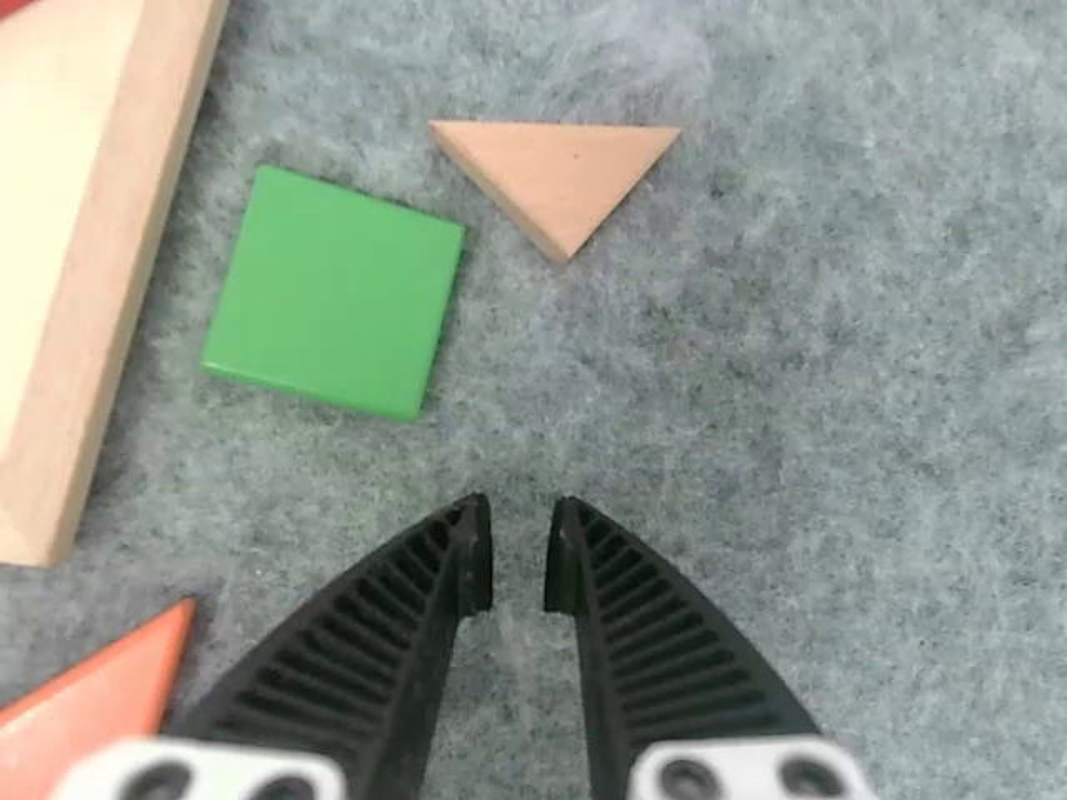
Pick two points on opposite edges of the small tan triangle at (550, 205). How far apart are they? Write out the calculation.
True size ≈ 2.3 cm
Edges: (549, 257), (554, 124)
Size in pixels = √((554 - 549)² + (257 - 124)²) = 133 px
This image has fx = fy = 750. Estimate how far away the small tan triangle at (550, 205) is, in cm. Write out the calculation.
Depth = focal length × true size / size in pixels = 750 × 2.3 / 133 = 13.0 cm
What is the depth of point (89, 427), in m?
0.110
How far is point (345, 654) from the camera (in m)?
0.087
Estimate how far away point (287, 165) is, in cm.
12.8
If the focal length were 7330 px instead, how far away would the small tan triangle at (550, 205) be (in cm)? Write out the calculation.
Depth = focal length × true size / size in pixels = 7330 × 2.3 / 133 = 126.8 cm
